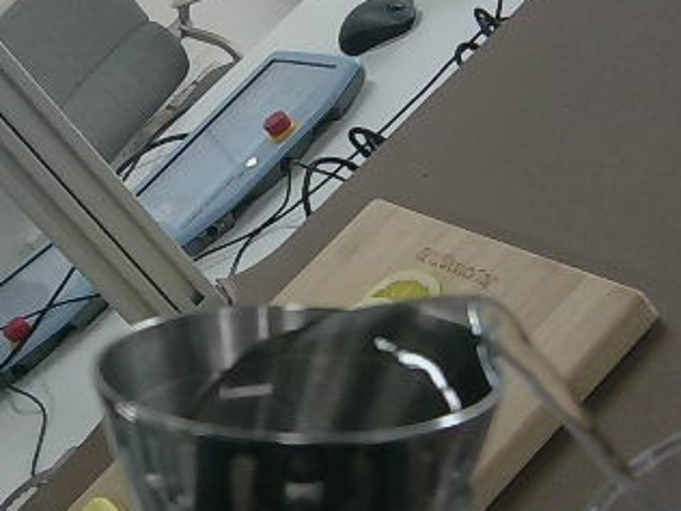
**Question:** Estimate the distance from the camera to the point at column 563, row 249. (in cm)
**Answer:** From the viewpoint of this photo, the point at column 563, row 249 is 56.8 centimetres away.

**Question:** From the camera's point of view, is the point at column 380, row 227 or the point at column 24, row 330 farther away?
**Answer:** Given the point at column 24, row 330 and the point at column 380, row 227, the farther one from the lens is the point at column 24, row 330.

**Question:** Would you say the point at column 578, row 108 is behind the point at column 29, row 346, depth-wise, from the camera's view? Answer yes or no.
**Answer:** no

